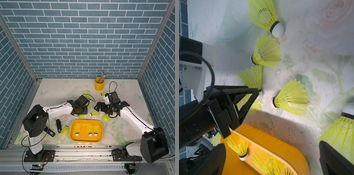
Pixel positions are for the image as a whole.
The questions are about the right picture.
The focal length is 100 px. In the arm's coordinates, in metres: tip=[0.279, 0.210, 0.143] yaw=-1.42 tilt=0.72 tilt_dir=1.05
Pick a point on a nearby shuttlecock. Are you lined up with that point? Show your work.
Nearby shuttlecock: pixel (347, 136)
Where the gripper would land, going straight down: (306, 114)
Gap right in the image ≈ 0.066 m
Gap up in the image ≈ -0.011 m
Image right, in the arm's axes = (cos(yaw), sin(yaw)) = (cos(-1.42), sin(-1.42)) = (0.150, -0.989)
Image up, in the arm's axes = (-sin(yaw), cos(yaw)) = (0.989, 0.150)
Move = gap right × image right + gap up × image up = 0.066 × (0.150, -0.989) + (-0.011) × (0.989, 0.150) = (-0.001, -0.067) m
New position = tip + move = (0.279, 0.210) + (-0.001, -0.067) = (0.278, 0.143) m
Length of the move = √((-0.001)² + (-0.067)²) = 0.067 m
Lined up (within 0.02 m)? 0.067 ≥ 0.02, so no
